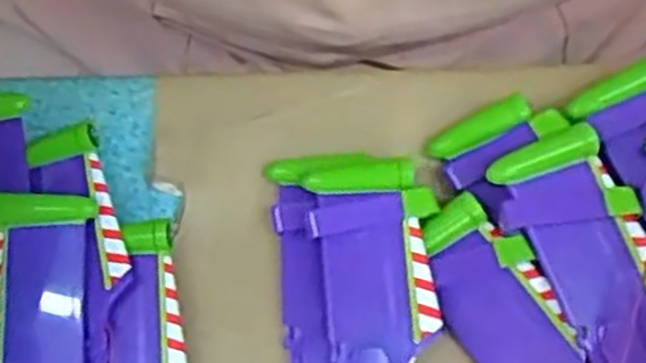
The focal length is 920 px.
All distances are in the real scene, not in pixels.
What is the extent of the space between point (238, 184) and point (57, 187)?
0.07 metres

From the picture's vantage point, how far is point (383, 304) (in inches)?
12.57

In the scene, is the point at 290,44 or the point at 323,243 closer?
the point at 323,243

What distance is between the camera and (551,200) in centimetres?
32.9

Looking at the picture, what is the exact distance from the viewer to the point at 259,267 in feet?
1.10

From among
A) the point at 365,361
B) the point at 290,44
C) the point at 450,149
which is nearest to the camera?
the point at 365,361

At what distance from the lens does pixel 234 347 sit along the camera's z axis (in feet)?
1.06

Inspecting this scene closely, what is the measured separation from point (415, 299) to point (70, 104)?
153mm

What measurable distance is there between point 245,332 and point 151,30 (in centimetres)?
23.9

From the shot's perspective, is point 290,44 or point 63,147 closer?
point 63,147

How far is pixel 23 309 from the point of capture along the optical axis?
31.4 centimetres

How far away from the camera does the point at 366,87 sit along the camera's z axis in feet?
1.19

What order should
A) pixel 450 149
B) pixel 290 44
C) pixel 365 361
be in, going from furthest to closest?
pixel 290 44 → pixel 450 149 → pixel 365 361

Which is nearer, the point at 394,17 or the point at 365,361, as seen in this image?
the point at 365,361

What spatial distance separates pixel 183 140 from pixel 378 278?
0.09 meters

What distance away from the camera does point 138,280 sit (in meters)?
0.32

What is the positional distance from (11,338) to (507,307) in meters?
0.17

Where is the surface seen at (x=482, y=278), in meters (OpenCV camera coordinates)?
(0.055, 0.034, 0.329)

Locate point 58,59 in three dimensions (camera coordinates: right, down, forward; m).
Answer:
(-0.150, -0.069, 0.507)

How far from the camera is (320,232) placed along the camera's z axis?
0.33m

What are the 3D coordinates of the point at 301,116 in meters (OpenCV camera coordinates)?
(-0.008, -0.025, 0.355)

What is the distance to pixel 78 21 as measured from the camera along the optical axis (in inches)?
19.85

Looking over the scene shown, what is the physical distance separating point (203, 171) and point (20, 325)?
88mm
